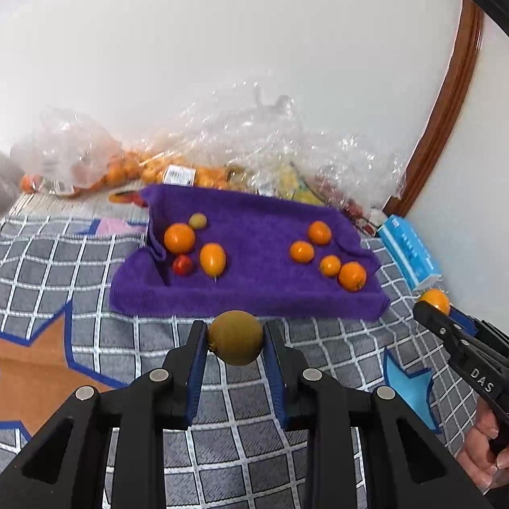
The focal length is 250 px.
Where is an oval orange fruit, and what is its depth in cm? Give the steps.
Location: (213, 258)
Endpoints: (212, 243), (212, 277)
Apparent size = 277 − 243 = 34 px
Physical size ≈ 4.1 cm
Depth = focal length × physical size / apparent size = 250 × 4.1 / 34 = 30.1 cm
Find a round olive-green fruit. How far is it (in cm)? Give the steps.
Location: (235, 337)
Endpoints: (215, 318), (257, 356)
Apparent size = √((257 − 215)² + (356 − 318)²) = 57 px
Physical size ≈ 2.6 cm
Depth = focal length × physical size / apparent size = 250 × 2.6 / 57 = 11.4 cm
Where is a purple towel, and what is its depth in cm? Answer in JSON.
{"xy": [259, 235], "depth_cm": 38.4}
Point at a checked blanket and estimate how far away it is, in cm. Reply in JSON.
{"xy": [37, 267], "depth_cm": 24.2}
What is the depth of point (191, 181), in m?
0.408
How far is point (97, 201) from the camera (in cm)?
35.5
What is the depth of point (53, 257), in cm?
26.1
